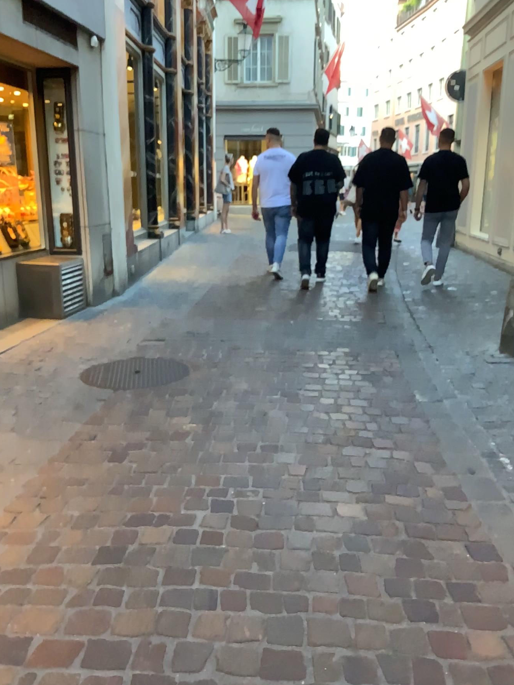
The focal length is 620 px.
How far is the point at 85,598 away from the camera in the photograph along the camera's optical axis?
1.86 metres

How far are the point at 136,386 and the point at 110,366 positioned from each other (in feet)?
1.66

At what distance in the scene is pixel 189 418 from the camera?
3240mm

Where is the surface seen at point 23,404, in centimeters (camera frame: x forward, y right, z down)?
(348, -130, 35)

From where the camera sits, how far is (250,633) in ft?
5.69

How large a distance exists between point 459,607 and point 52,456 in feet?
6.06

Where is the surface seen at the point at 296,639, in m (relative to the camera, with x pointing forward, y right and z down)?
(1.71, 0.11, 0.81)

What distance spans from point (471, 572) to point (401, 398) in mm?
1597

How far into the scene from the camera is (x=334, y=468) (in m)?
2.72

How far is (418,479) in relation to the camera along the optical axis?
265 centimetres

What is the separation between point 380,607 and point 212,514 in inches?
28.9

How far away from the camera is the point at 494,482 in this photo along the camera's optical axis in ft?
8.66

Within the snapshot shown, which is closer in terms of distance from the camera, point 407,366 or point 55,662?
point 55,662

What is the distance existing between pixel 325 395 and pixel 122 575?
1.86m

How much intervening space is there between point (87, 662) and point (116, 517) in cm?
73

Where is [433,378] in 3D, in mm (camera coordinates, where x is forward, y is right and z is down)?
(3955, 1118, 227)

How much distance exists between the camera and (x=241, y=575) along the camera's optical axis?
1983mm

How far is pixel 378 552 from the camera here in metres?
2.13

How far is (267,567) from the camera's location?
2.03m
